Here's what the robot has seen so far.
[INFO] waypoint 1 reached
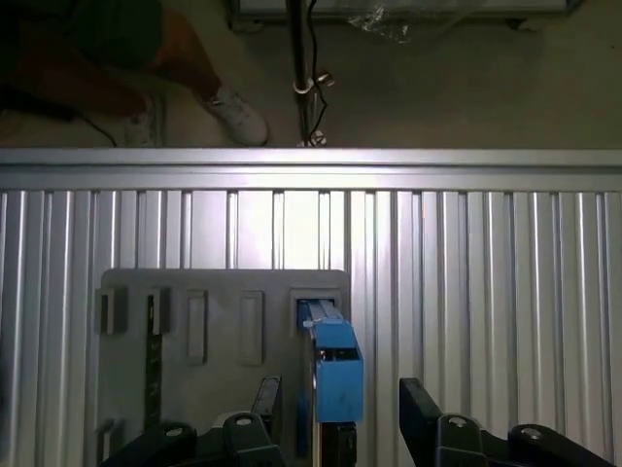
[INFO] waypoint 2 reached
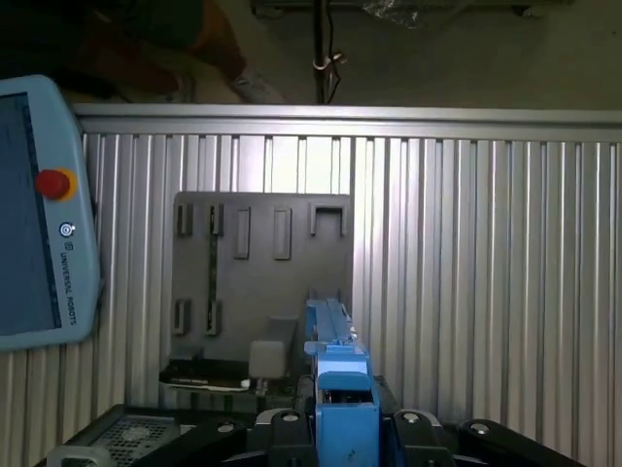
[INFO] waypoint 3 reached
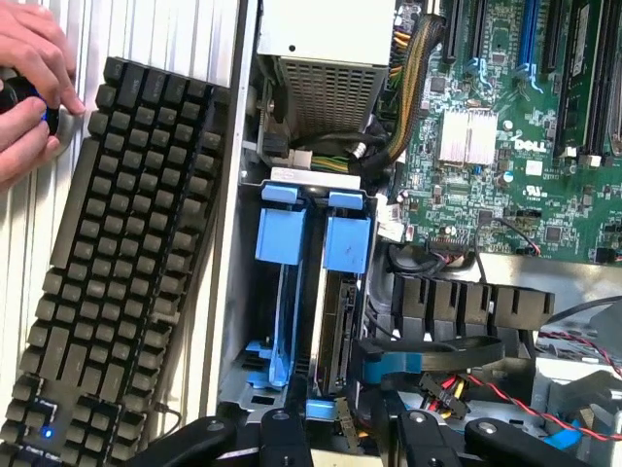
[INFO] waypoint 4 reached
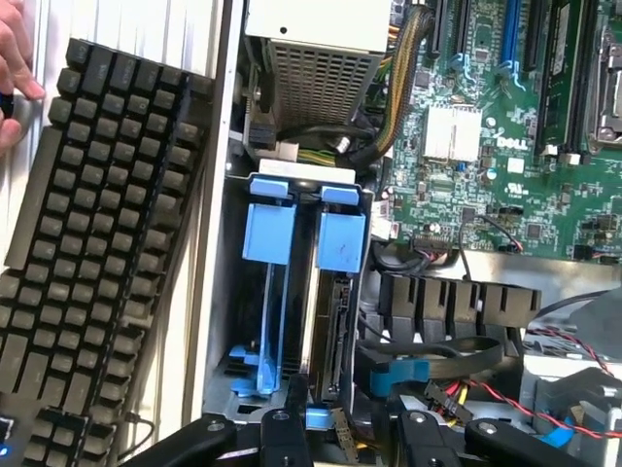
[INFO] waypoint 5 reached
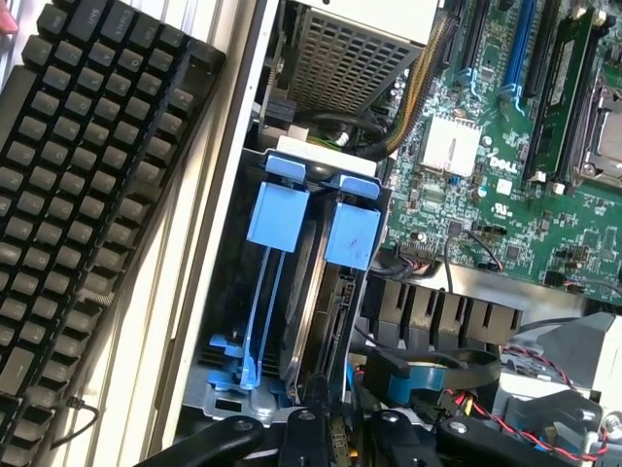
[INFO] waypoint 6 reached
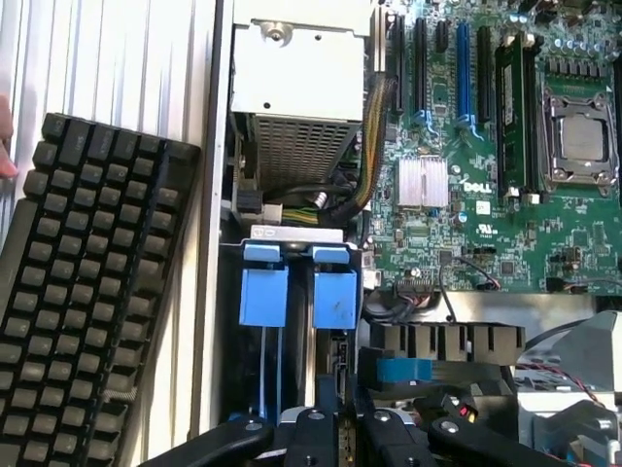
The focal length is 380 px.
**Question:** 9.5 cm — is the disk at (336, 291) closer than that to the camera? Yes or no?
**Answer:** no

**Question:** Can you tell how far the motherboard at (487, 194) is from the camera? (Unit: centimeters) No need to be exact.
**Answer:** 35 cm

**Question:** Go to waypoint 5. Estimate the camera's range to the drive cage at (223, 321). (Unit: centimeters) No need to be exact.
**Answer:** 21 cm

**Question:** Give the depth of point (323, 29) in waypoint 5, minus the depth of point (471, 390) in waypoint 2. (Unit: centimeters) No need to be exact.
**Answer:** -26 cm

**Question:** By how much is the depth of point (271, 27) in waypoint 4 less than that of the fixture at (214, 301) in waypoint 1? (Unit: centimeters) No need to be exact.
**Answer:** 14 cm

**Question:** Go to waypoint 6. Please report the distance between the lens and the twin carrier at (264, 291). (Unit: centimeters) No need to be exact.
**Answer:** 18 cm

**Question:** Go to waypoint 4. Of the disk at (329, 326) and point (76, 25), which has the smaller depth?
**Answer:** the disk at (329, 326)

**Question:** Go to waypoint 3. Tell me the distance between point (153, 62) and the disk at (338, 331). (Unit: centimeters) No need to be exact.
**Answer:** 31 cm

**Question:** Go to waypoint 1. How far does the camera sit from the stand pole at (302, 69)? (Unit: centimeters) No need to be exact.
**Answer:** 44 cm

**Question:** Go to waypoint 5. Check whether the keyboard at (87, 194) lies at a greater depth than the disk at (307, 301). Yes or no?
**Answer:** yes

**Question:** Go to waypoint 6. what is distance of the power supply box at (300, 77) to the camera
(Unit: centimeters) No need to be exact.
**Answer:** 18 cm

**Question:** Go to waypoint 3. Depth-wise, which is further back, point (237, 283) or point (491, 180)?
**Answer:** point (491, 180)

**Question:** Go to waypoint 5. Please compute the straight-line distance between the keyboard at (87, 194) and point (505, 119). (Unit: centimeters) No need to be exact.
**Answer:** 34 cm

